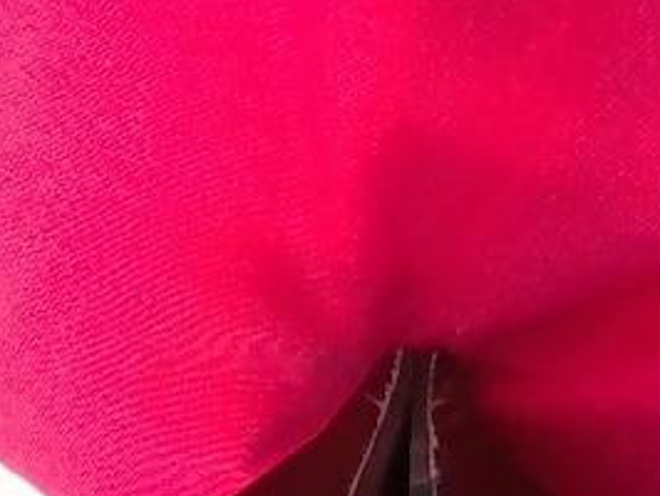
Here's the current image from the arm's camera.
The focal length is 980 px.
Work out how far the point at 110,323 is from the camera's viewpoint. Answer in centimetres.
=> About 14.3 centimeters.
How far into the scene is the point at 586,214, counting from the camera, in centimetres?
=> I'd estimate 12.2 centimeters.
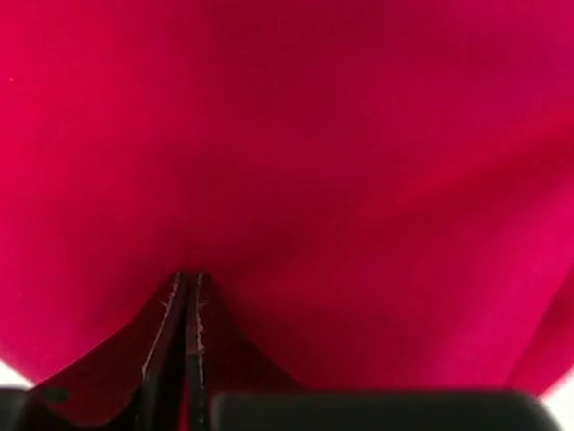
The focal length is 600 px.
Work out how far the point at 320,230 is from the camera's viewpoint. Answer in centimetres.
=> About 13.3 centimeters.
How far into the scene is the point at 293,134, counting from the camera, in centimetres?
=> I'd estimate 13.0 centimeters.
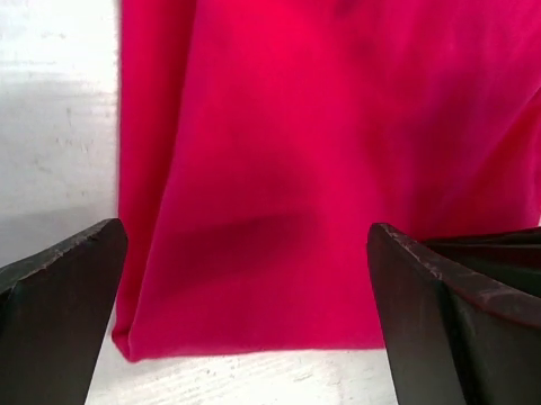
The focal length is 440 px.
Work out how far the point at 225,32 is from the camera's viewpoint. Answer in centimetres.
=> About 16.5 centimeters.
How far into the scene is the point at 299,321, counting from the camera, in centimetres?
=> I'd estimate 20.8 centimeters.
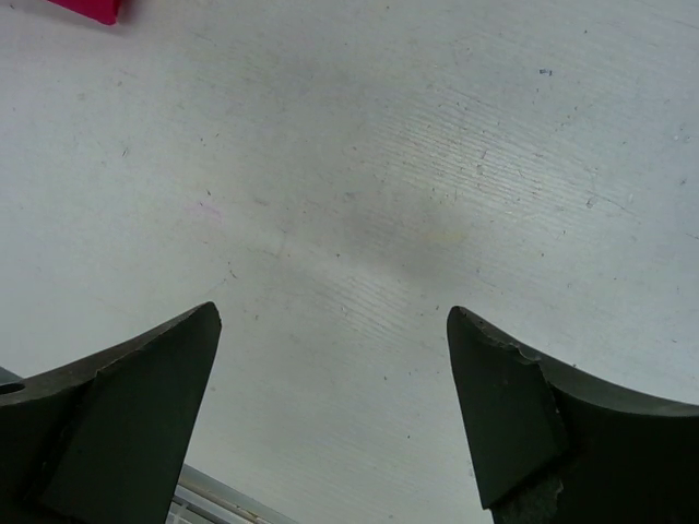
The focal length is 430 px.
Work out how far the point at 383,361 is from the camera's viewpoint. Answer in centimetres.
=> About 28.1 centimeters.
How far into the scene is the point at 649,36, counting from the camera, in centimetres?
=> I'd estimate 22.4 centimeters.
